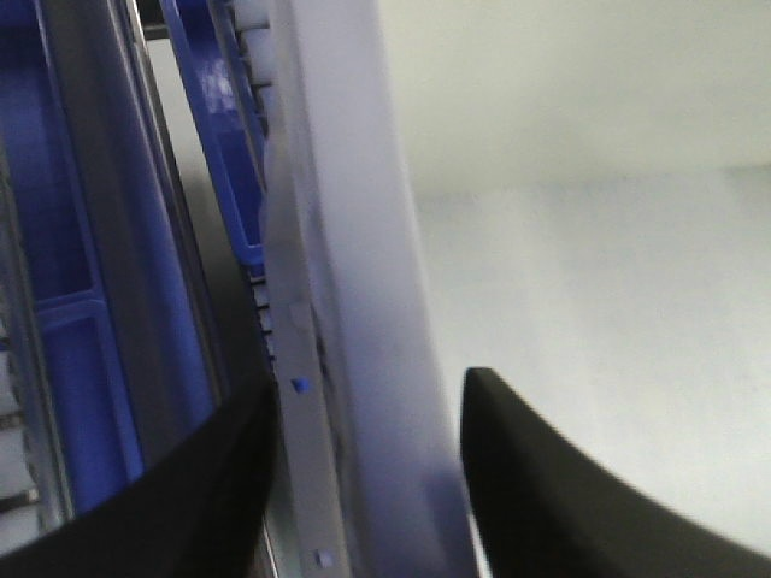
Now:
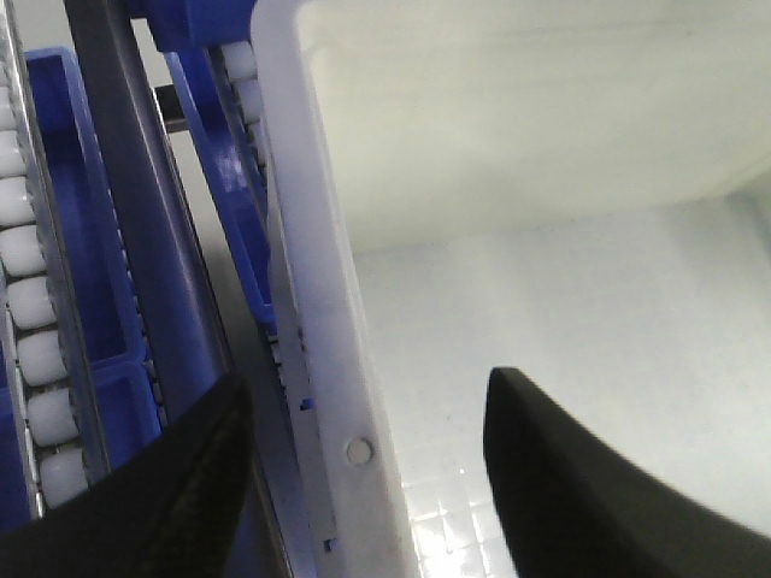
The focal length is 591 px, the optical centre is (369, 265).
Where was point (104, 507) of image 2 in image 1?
on the gripper
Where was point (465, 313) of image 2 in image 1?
[492, 281]
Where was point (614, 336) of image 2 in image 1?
[662, 319]
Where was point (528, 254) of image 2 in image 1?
[569, 215]
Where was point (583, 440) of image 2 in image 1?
on the gripper
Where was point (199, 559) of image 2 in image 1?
on the gripper
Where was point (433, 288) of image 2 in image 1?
[455, 248]
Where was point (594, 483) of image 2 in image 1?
on the gripper
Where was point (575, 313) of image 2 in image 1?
[618, 289]
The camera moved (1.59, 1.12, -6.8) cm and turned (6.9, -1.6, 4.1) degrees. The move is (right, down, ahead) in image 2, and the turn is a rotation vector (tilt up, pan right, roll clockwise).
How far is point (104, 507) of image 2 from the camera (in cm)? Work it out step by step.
Same point in image 1: it moves with the camera, so can't triangulate
Depth ≈ 7.2 cm
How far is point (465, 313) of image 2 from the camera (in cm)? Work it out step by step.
Same point in image 1: (492, 281)
Lens distortion: small
Without the rotation = (492, 281) rotated by (-6.9, 1.6, -4.1) degrees = (514, 343)
Shift in x = 514 - 465 = 49 px
Pixels from centre = 514 - 369 = 145 px
Depth = (focal length · move right - pixels from centre · move ahead) / shift = (591 · 1.59 - 145 · (-6.8)) / 49 = (939.69 - (-986)) / 49 = 1925.69 / 49 = 39.3 cm
